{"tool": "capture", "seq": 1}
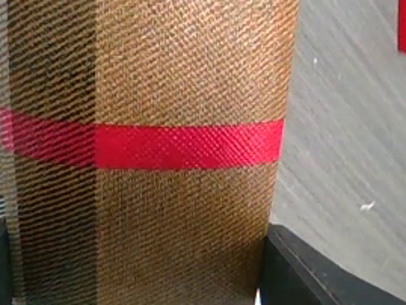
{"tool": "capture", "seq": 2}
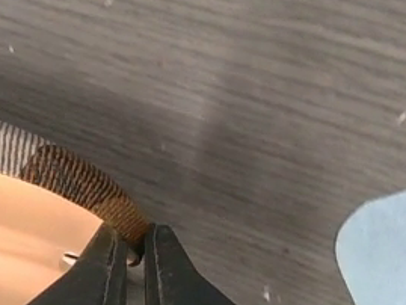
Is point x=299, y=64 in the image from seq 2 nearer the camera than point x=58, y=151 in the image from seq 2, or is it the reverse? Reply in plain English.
Point x=58, y=151 in the image from seq 2 is closest.
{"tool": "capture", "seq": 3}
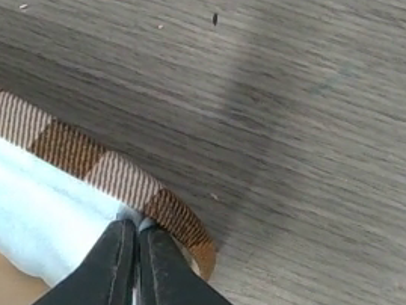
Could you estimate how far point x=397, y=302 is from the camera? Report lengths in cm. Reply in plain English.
The depth is 17.7 centimetres.
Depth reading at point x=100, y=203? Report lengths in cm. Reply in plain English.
Looks like 14.7 centimetres.
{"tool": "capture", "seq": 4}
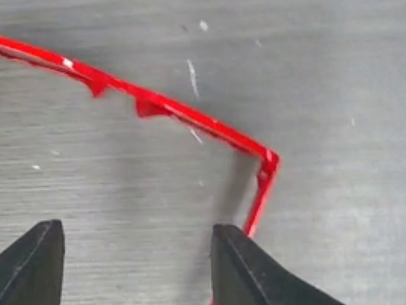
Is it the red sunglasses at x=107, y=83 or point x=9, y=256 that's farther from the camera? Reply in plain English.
Farther: the red sunglasses at x=107, y=83
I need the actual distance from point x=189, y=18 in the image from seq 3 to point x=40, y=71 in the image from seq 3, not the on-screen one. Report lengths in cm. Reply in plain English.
They're about 5.4 centimetres apart.
